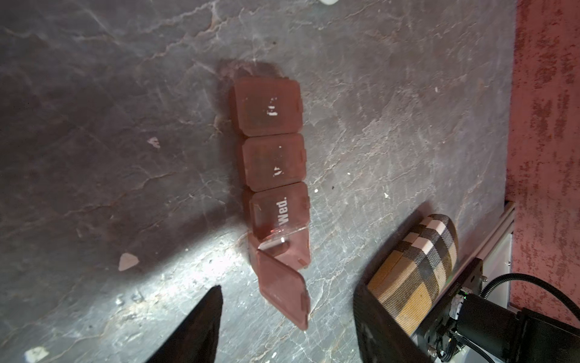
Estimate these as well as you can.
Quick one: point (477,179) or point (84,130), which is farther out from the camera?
Point (477,179)
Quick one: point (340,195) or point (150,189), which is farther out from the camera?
Point (340,195)
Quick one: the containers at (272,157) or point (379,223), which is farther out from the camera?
Point (379,223)
